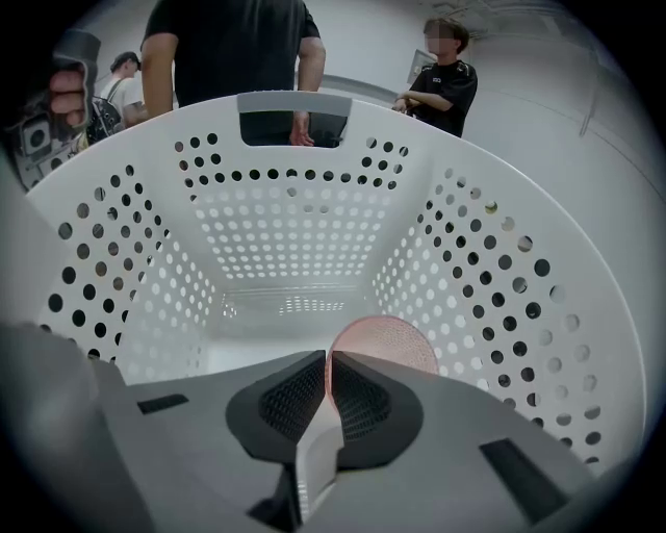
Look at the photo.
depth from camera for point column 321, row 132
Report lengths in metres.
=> Roughly 1.49 m
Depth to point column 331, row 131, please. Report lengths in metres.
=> Roughly 1.48 m
